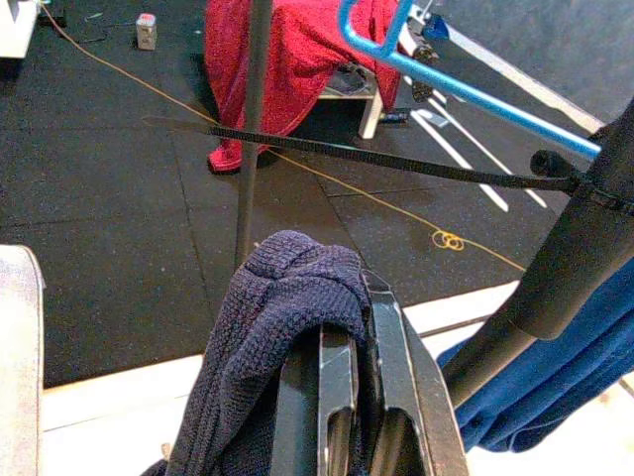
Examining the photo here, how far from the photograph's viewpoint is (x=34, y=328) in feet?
1.770

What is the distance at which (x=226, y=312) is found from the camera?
10.2 cm

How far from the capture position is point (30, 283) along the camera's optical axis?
0.586m

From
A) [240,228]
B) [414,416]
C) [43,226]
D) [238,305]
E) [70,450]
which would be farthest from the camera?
[43,226]

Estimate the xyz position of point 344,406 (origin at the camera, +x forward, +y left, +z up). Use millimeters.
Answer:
(63, -3, -26)

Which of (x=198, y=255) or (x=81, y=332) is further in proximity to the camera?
(x=198, y=255)

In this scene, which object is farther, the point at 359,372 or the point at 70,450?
the point at 70,450

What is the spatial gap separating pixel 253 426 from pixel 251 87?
0.394 m

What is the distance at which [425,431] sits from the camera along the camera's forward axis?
0.062 metres

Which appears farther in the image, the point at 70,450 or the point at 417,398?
the point at 70,450

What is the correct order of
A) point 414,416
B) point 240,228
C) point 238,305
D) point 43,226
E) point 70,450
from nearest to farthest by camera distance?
point 414,416 → point 238,305 → point 240,228 → point 70,450 → point 43,226

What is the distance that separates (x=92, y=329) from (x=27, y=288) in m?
0.353

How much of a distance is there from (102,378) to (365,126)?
1302mm

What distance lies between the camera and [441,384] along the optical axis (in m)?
0.070

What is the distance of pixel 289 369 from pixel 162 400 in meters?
0.888

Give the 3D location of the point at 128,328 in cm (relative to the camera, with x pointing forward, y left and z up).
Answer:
(91.3, 44.1, -20.4)

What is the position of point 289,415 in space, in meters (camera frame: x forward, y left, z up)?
(0.063, 0.005, -0.028)

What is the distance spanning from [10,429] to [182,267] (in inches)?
25.08

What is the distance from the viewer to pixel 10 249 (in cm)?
61.3

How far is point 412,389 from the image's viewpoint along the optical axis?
0.067 meters

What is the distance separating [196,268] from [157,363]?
0.272m

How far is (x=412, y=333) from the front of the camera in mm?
78

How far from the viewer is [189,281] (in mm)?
1036
